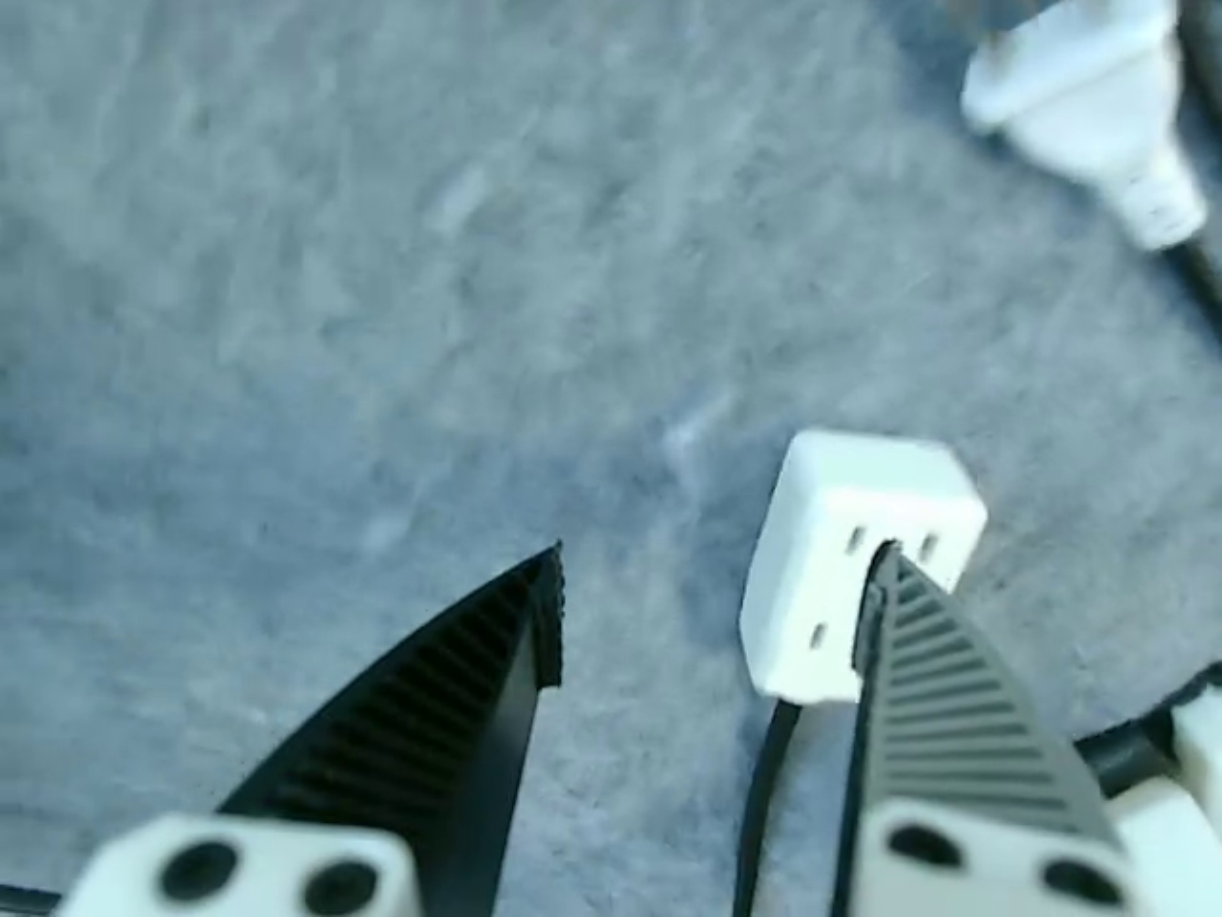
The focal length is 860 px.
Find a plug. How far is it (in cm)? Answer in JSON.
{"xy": [850, 495], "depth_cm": 14.0}
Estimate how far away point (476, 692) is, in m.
0.101
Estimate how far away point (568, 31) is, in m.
0.116
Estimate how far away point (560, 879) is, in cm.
21.8
